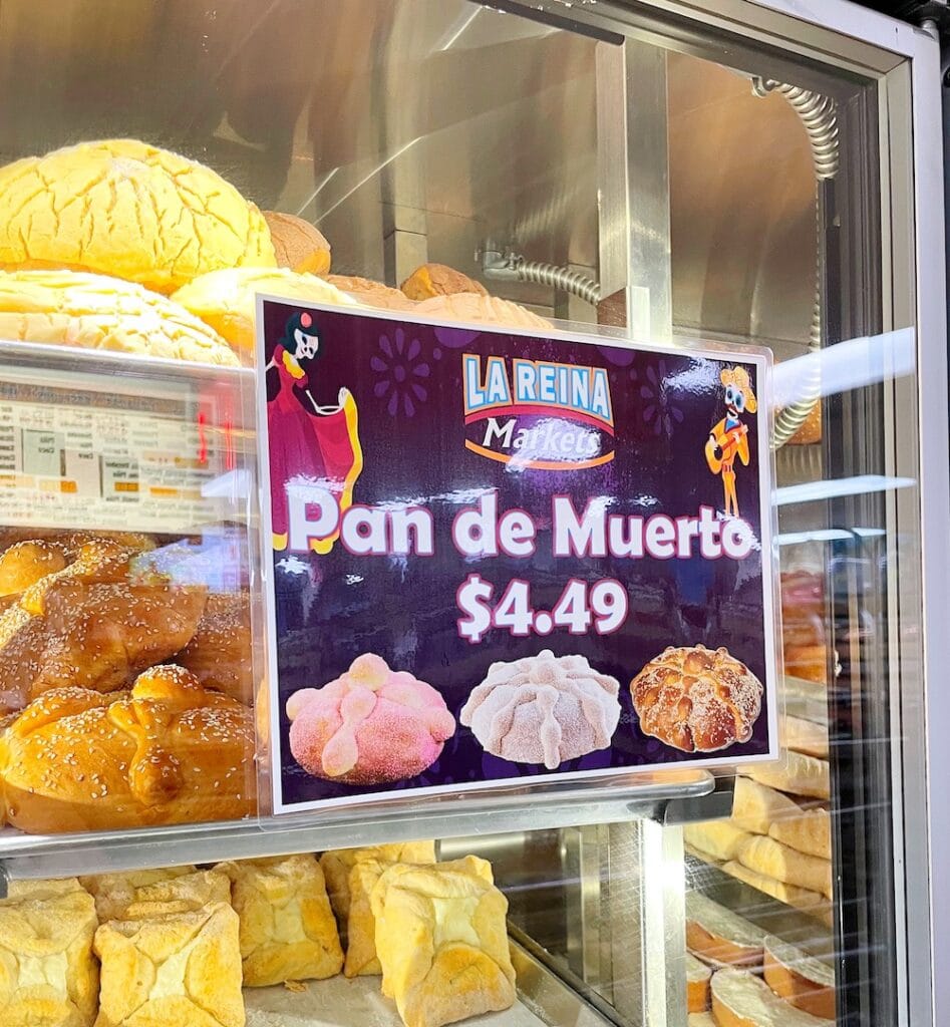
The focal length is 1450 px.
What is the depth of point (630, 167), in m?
0.930
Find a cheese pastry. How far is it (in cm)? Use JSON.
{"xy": [164, 897], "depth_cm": 83.9}
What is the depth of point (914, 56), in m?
0.983
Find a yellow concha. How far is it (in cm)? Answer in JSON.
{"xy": [242, 294], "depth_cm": 81.0}
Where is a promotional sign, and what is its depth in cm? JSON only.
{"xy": [509, 555], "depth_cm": 83.0}
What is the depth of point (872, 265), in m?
0.986
